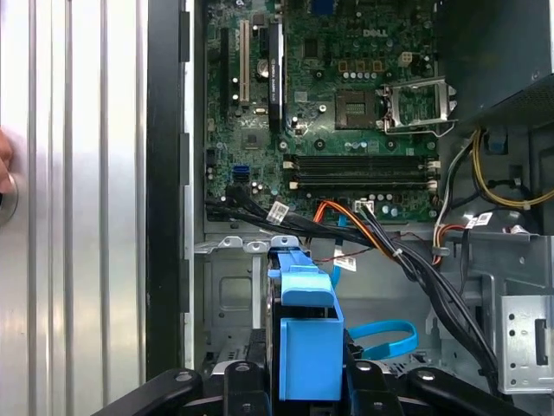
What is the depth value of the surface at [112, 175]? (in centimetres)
37.8 centimetres
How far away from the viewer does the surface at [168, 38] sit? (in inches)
8.1 inches
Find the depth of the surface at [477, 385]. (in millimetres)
304 millimetres
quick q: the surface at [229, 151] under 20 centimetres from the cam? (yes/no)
no
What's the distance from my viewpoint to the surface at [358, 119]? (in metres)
0.360 metres
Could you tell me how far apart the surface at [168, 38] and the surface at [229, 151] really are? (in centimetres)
16.1 centimetres
